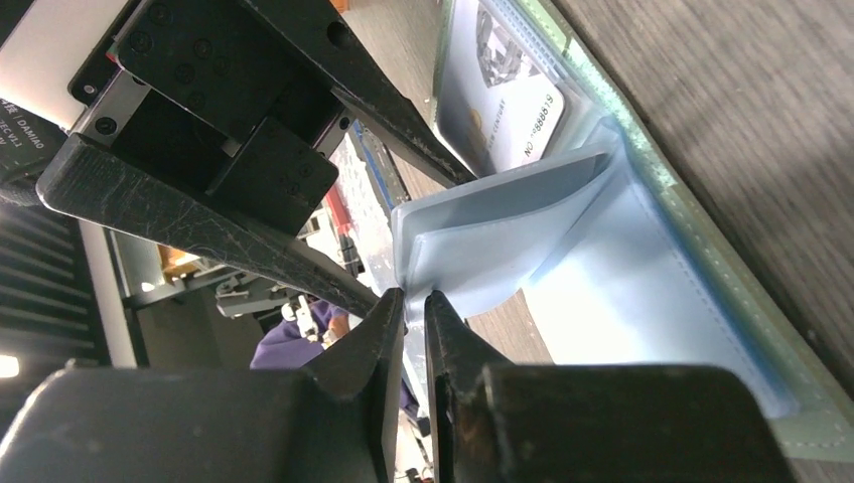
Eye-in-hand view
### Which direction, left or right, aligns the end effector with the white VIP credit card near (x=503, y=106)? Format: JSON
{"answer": "right"}

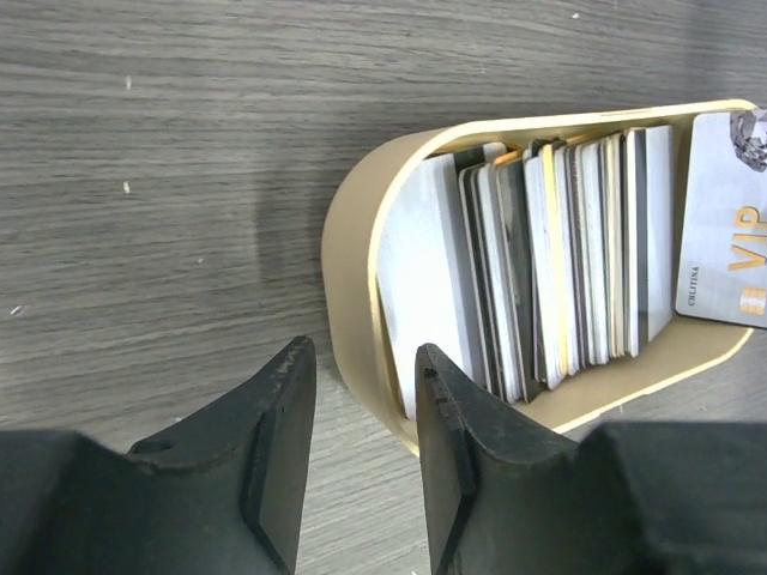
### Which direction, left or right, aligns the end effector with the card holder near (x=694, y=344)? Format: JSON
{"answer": "right"}

